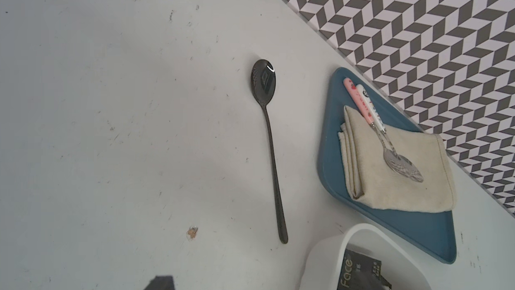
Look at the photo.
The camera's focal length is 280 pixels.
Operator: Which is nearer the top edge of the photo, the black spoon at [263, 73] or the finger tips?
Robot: the black spoon at [263, 73]
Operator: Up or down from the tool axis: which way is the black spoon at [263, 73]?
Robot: down
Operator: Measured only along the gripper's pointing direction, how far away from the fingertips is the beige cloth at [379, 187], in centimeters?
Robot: 25.0 cm
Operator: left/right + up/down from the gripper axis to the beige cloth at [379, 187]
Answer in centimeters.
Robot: 19.3 cm right / 17.4 cm down
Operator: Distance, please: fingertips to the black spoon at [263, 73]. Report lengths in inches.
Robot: 11.7 in
